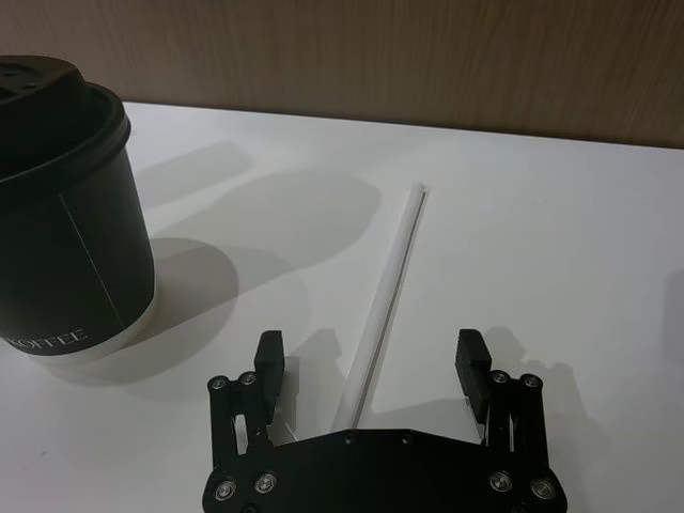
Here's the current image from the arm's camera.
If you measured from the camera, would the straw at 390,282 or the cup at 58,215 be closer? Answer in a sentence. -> The closer one is the cup.
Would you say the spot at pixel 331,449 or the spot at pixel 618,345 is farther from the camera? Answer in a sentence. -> The spot at pixel 618,345 is more distant.
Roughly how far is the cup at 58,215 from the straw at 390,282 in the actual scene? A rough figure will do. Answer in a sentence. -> It comes to 6 inches.
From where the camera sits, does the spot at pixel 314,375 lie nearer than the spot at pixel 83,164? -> no
